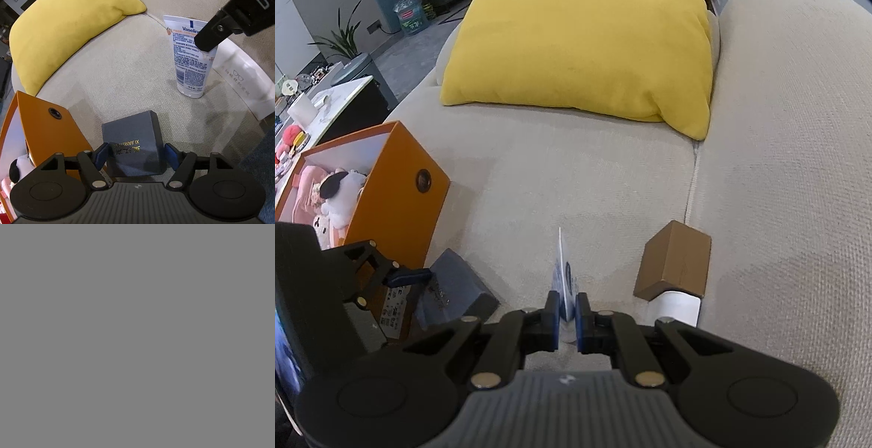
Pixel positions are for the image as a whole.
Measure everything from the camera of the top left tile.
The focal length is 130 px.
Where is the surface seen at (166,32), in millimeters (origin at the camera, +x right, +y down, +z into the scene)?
(56, -157, 221)

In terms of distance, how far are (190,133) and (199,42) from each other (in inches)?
4.24

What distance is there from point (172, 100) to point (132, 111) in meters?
0.058

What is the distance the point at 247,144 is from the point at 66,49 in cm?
40.6

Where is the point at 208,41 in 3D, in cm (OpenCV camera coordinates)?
(5.3, -5.4, 7.8)

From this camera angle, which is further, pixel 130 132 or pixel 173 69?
pixel 173 69

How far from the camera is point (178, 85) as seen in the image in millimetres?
164

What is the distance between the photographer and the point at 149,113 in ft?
0.457

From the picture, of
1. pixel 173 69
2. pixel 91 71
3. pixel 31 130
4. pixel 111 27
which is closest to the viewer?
pixel 31 130

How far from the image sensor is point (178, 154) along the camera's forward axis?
105 mm

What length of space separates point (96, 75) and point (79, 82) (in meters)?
0.041

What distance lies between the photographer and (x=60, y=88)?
246 millimetres

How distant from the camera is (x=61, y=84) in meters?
0.250

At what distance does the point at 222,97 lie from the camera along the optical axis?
156mm

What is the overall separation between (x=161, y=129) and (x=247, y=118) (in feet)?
0.417

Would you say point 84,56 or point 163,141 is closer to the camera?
point 163,141

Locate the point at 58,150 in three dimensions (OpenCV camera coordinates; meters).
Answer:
(-0.090, 0.043, 0.126)

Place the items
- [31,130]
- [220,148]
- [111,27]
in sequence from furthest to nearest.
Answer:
[111,27] → [220,148] → [31,130]

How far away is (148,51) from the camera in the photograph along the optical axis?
0.210 metres

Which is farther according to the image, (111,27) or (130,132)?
(111,27)

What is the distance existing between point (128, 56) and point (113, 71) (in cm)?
3.8

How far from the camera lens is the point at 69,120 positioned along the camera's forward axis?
0.639 ft

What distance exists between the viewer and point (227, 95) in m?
0.156
